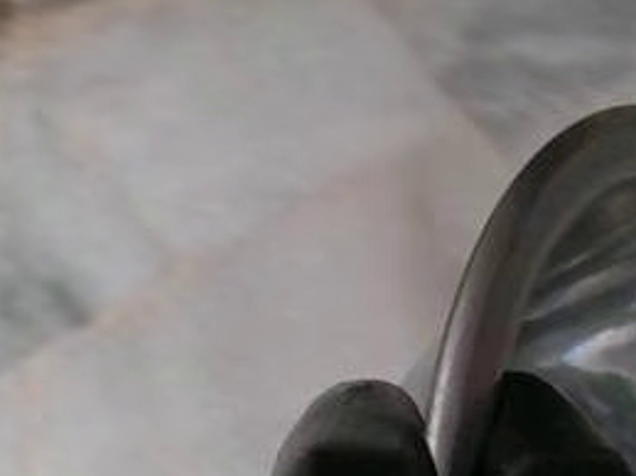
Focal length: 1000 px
Q: Which is the more faraway one, the surface at (615, 288) or the surface at (470, 3)?
A: The surface at (470, 3)
Q: Farther one, the surface at (104, 339) or the surface at (600, 396)?
A: The surface at (104, 339)
Q: What's the camera depth reading for the surface at (13, 55)? A rough figure will do.
A: ~84 cm
Q: How far off is the surface at (104, 339) from the surface at (13, 55)? A rough figure will do.
A: ~25 cm
Q: please estimate depth for the surface at (283, 55)
A rough figure will do.
A: ~81 cm
Q: what is distance between the surface at (283, 55) and the surface at (600, 396)
A rough figure will do.
A: ~68 cm
